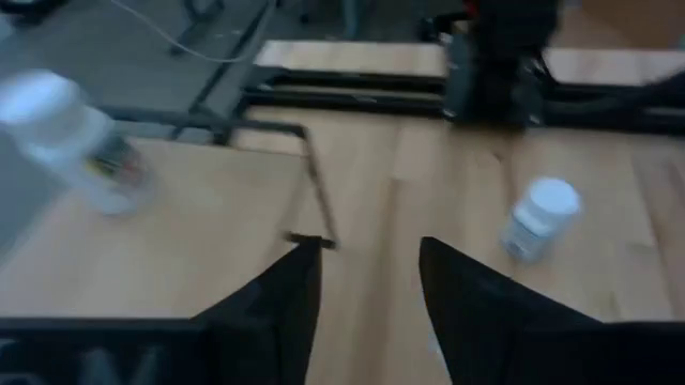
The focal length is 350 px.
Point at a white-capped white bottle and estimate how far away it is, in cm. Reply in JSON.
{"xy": [65, 135], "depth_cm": 20.3}
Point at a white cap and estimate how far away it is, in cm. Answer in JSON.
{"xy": [41, 103], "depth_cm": 18.8}
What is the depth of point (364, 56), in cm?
58.8
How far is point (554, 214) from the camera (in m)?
0.292
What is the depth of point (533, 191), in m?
0.303
